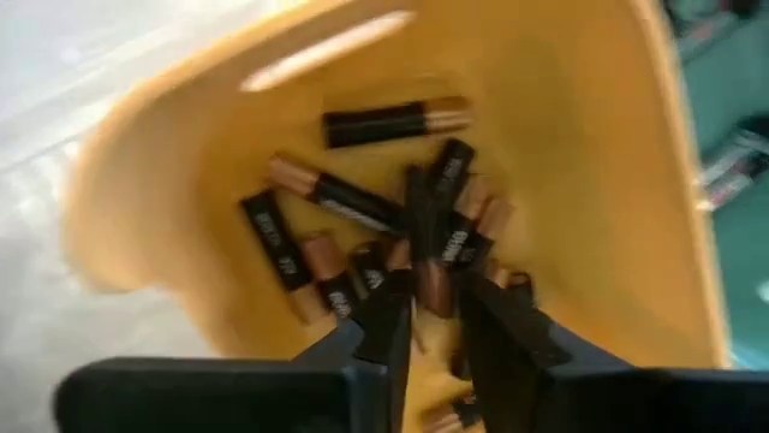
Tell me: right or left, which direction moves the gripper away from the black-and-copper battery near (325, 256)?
Right
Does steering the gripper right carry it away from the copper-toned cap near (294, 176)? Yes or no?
Yes
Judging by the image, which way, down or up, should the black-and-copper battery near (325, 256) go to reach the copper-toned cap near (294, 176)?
Up
